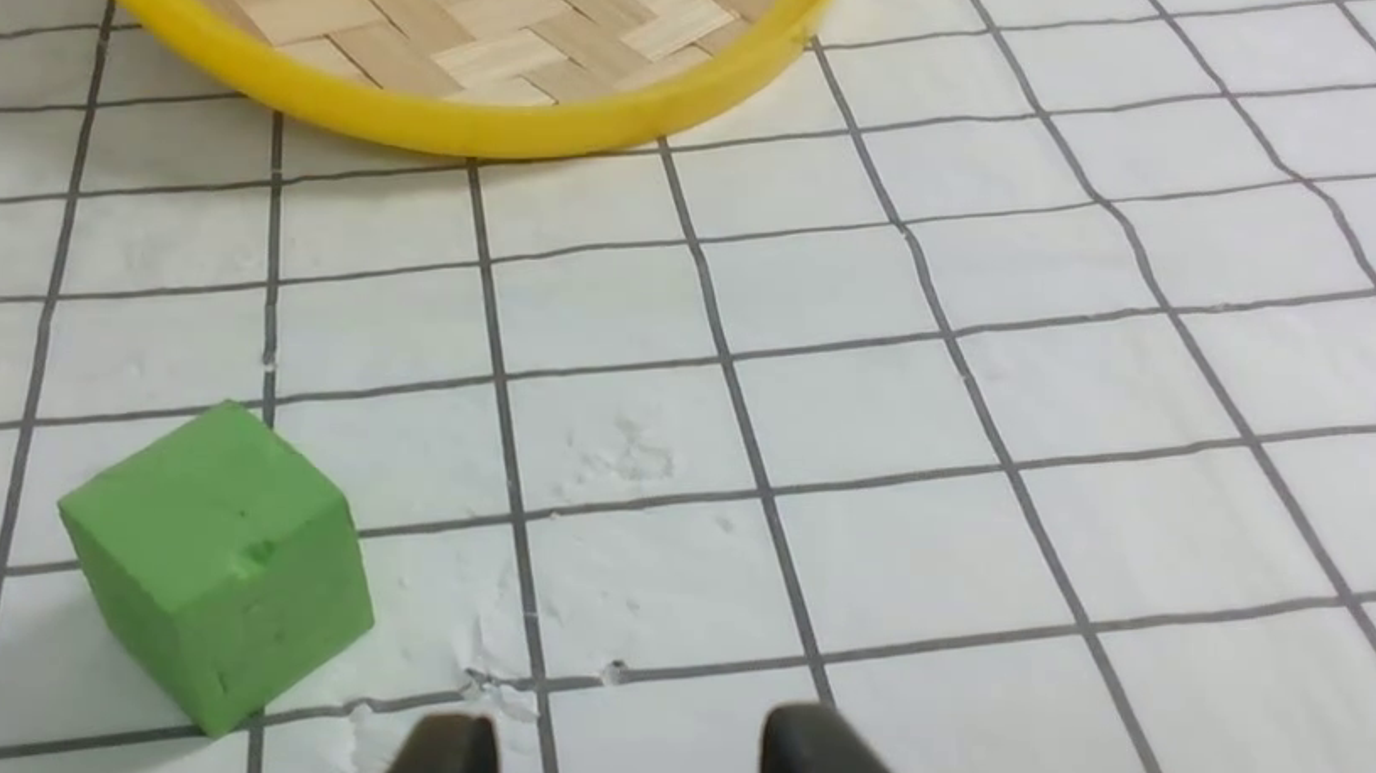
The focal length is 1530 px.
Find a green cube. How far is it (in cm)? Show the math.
Location: (213, 532)
Opposite edges: (147, 447), (305, 675)
Span in the image = √((305 - 147)² + (675 - 447)²) = 277 px
True span ≈ 4.6 cm
Depth = focal length × true span / span in the image = 1530 × 4.6 / 277 = 25.4 cm
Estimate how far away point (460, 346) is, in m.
0.326
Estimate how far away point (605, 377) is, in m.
0.318
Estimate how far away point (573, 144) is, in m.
0.372
